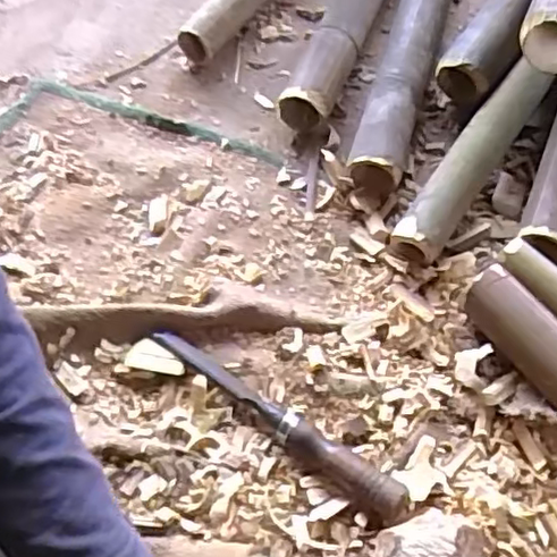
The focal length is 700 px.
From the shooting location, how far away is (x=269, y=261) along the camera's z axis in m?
0.648

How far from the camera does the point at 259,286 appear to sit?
0.640 m

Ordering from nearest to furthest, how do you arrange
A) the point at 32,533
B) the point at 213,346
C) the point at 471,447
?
the point at 32,533, the point at 471,447, the point at 213,346

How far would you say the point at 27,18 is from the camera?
0.818 meters

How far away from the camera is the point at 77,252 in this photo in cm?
66.0

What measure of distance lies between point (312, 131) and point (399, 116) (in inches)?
3.82

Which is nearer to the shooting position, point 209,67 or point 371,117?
point 371,117

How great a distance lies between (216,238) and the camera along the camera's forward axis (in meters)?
0.660

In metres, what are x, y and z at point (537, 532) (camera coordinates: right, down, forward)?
(0.192, 0.186, 0.511)

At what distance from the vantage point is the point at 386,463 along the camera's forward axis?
55.0cm

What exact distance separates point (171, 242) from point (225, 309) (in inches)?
3.56

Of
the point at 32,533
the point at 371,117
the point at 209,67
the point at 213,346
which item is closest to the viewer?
the point at 32,533

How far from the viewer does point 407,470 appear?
0.546 m

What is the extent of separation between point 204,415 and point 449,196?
280 millimetres

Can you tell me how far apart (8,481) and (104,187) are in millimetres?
373

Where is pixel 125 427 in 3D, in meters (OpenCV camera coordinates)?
(-0.114, 0.112, 0.575)

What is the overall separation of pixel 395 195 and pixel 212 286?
0.194 meters

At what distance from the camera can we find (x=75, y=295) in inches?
25.06

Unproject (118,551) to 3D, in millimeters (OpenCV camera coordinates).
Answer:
(-75, 132, 372)

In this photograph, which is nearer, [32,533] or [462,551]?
[32,533]

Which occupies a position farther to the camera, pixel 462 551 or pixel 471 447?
pixel 471 447

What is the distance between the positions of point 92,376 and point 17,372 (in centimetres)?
22.8

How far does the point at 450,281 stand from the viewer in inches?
24.48
